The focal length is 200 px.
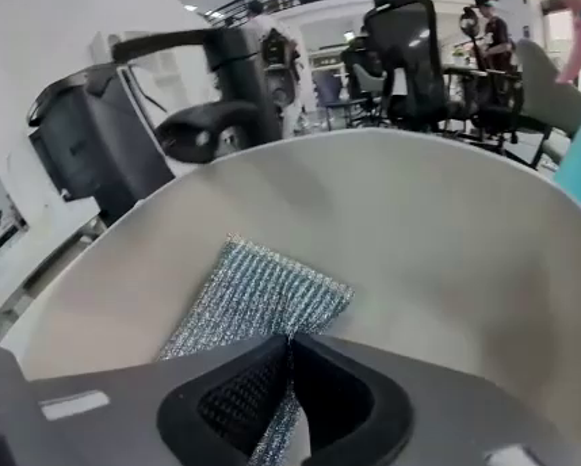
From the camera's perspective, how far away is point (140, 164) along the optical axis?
904mm

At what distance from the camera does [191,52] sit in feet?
7.549

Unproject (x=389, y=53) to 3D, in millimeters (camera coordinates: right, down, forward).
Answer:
(564, -1024, 871)

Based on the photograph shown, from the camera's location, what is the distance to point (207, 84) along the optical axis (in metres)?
2.771

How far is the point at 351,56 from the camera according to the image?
74.30 inches

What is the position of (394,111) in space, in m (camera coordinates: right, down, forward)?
(0.633, -0.736, 1.054)

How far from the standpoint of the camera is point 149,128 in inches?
36.87

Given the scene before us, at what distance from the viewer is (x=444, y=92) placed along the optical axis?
2.635 feet

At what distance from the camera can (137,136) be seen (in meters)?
0.873

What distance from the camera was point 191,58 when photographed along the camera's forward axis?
7.637ft

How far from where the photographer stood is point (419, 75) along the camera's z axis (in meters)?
0.811
